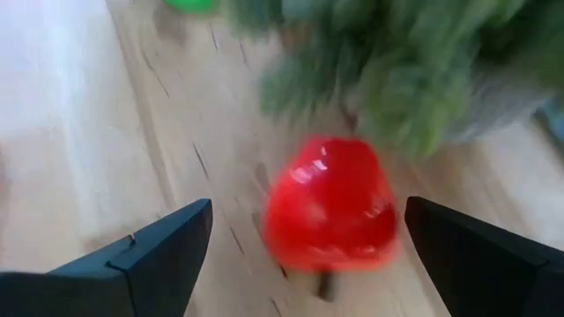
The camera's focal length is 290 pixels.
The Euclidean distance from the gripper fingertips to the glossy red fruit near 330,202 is 12 mm.
